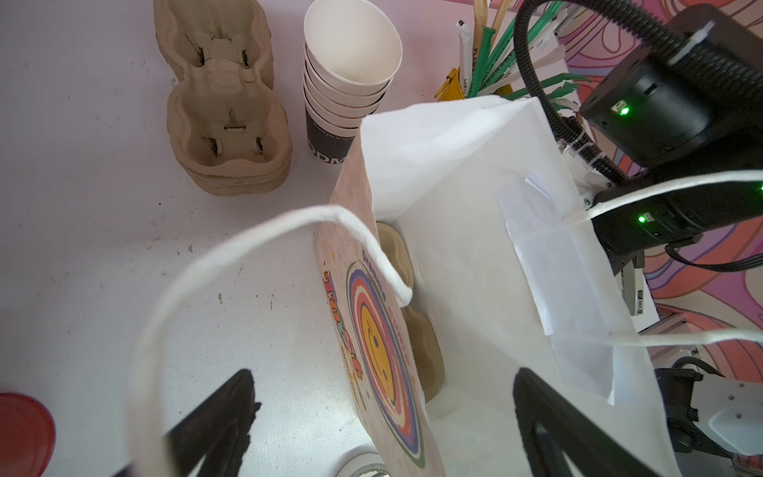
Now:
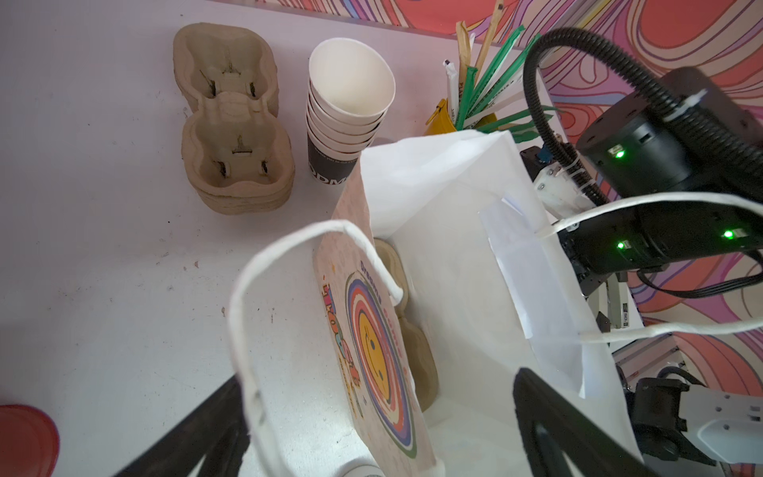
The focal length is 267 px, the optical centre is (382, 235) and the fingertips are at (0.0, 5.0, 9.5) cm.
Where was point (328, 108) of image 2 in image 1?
[327, 76]
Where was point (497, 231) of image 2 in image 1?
[517, 216]
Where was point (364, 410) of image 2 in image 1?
[367, 402]
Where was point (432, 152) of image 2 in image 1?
[445, 123]
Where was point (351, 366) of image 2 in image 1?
[353, 357]
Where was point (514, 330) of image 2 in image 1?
[531, 324]
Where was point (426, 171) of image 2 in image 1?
[438, 147]
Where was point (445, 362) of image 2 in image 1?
[452, 352]
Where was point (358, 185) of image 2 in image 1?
[359, 163]
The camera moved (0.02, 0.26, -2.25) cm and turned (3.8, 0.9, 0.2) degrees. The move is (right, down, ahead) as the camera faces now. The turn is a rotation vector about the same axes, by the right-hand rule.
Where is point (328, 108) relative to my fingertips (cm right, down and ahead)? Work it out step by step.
Same point in image 1: (327, 76)
Lens distortion: small
Corrected for the turn = (327, 76) rotated by (-3.8, -0.9, -0.2) degrees = (324, 99)
Shift in y = 99 - 108 = -9 px, too small to triangulate
Depth ≈ 25.4 cm
Right of the camera ≈ -5.1 cm
Down from the camera ≈ -11.2 cm
From the fingertips = (right, down, depth) - fingertips = (-5.1, -11.2, 25.4) - (0.0, 5.0, 9.5) = (-5.1, -16.2, 15.9) cm
Would the fingertips close on that exact spot? no
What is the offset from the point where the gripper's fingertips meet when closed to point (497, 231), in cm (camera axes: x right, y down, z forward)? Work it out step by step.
Same point in image 1: (517, 216)
Lens distortion: small
Corrected for the turn = (517, 216) rotated by (-3.8, -0.9, -0.2) degrees = (511, 233)
Shift in x = 511 - 497 = 14 px
Pixels from centre = 511 - 382 = 129 px
Depth = (focal length × move right - pixels from centre × move ahead) / shift = (267 × 0.02 - 129 × (-2.25)) / 14 = (5.34 - (-290.25)) / 14 = 295.59 / 14 = 21.1 cm
Right of the camera = (x - centre x) × depth / focal length = (497 - 382) × 21.1 / 267 = 9.1 cm
Down from the camera = (y - centre y) × depth / focal length = (231 - 235) × 21.1 / 267 = -0.3 cm
From the fingertips = (right, down, depth) - fingertips = (9.1, -0.3, 21.1) - (0.0, 5.0, 9.5) = (9.1, -5.3, 11.6) cm
Would the fingertips close on that exact spot? no
